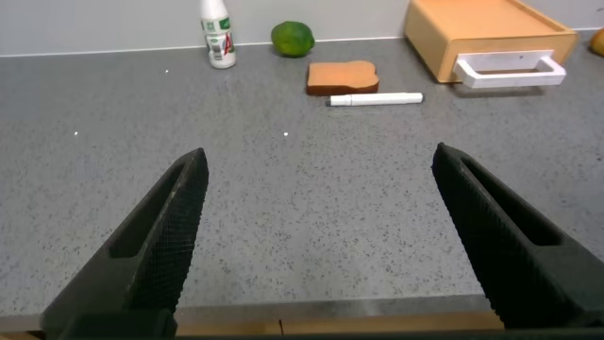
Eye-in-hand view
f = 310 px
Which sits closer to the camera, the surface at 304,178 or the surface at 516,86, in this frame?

the surface at 304,178

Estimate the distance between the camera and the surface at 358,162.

388 millimeters

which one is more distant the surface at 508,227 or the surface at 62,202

the surface at 62,202

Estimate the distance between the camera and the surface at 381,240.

307 millimeters

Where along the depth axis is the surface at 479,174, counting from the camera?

98 millimeters

